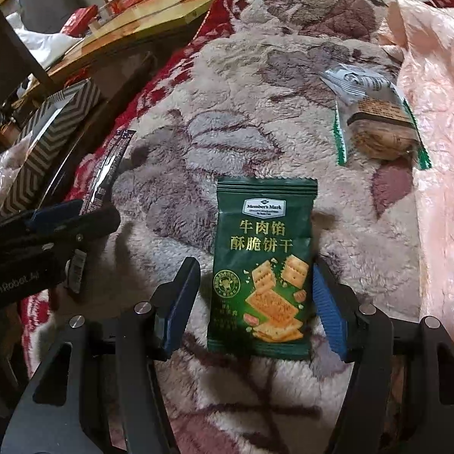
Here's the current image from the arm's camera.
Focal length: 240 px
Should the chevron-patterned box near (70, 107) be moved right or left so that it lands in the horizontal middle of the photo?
right
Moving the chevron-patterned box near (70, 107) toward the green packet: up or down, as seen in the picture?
down
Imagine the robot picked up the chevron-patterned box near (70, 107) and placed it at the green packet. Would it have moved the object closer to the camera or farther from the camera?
closer
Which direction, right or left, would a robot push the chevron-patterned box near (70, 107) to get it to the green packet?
right
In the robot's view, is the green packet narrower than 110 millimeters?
yes
